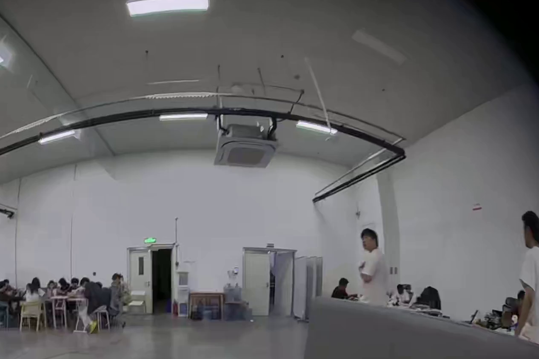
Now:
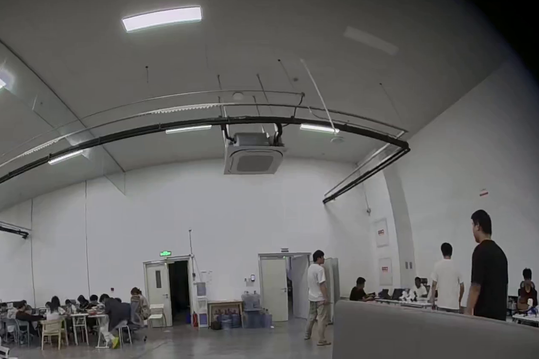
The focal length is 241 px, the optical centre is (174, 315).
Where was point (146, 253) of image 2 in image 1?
[131, 240]
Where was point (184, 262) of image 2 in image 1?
[168, 250]
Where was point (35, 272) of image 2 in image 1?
[18, 253]
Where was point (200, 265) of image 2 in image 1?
[184, 254]
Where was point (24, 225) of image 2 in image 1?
[10, 204]
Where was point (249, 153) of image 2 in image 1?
[241, 145]
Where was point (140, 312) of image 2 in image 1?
[120, 298]
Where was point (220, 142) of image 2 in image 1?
[213, 132]
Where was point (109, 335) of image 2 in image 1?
[87, 320]
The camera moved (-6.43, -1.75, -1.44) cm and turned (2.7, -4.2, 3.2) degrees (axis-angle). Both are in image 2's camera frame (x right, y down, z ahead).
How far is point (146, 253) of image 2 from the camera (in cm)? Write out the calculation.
Same point in image 1: (131, 240)
Lens distortion: small
Without the rotation = (131, 240) rotated by (-2.7, 4.2, -3.2) degrees = (146, 255)
Parallax in y = 255 - 253 = 2 px, too small to triangulate
Depth ~ 721.7 cm
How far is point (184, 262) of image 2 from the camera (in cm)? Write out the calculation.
Same point in image 1: (168, 250)
Lens distortion: small
Without the rotation = (168, 250) rotated by (-2.7, 4.2, -3.2) degrees = (182, 262)
Parallax in x = 182 - 184 = -2 px, too small to triangulate
Depth ~ 721.1 cm
